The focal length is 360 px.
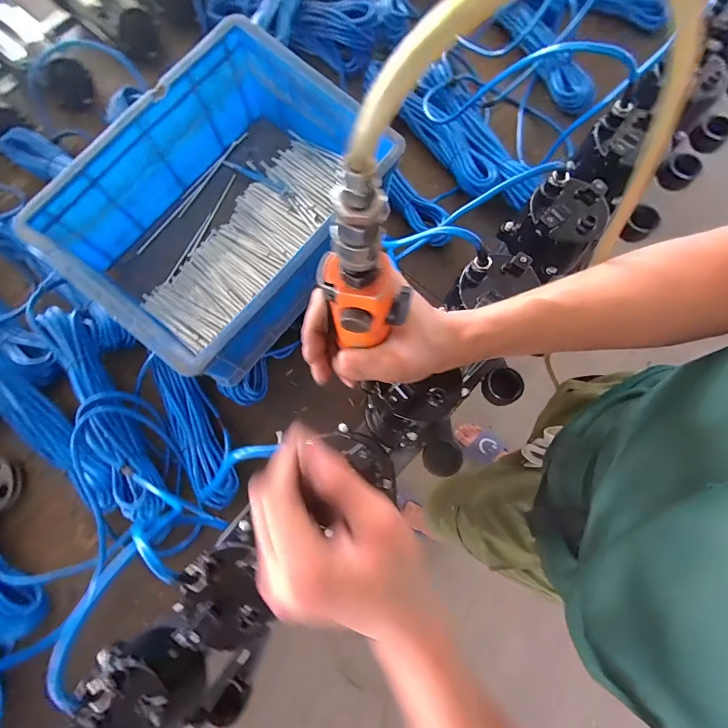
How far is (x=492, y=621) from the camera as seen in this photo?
104.4 cm

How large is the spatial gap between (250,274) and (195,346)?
0.138 metres

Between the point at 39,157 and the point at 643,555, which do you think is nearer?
the point at 643,555

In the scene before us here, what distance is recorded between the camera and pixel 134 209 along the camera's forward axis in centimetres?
56.0

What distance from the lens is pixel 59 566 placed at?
1.714ft

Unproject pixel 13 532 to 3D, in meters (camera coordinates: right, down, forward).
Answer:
(-0.540, 0.262, 0.548)

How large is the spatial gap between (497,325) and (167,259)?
0.544 metres

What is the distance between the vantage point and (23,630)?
481 millimetres

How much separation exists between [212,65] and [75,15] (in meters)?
0.609

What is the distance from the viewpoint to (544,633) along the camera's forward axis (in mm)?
1026

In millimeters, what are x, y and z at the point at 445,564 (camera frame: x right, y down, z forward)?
(257, 633, 1120)

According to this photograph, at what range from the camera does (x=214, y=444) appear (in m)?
0.543

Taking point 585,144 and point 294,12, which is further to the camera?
point 294,12

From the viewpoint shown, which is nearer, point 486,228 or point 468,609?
point 486,228

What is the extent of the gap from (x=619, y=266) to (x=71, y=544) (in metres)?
0.779

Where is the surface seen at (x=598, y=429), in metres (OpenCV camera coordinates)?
(0.283, 0.081, 0.438)

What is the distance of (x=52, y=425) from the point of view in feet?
1.827

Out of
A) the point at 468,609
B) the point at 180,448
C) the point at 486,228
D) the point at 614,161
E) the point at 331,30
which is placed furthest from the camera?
the point at 468,609

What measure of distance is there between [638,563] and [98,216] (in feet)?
2.361

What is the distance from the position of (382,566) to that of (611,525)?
0.754ft

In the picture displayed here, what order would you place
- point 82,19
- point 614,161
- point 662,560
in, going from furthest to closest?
1. point 82,19
2. point 614,161
3. point 662,560

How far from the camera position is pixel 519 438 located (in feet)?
4.357

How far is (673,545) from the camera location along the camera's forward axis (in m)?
0.247
